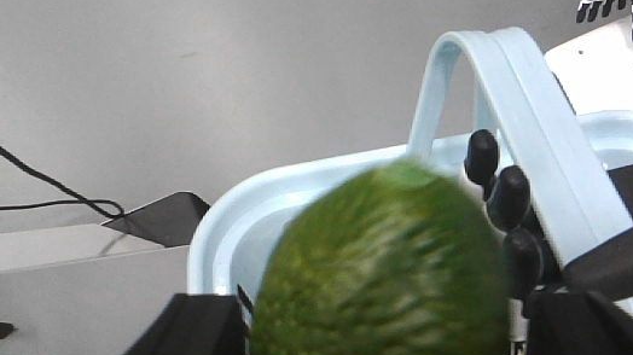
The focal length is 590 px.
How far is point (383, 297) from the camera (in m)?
0.101
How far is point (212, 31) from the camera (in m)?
1.158
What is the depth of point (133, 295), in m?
0.491
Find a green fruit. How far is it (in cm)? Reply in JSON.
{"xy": [379, 330], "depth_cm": 9.9}
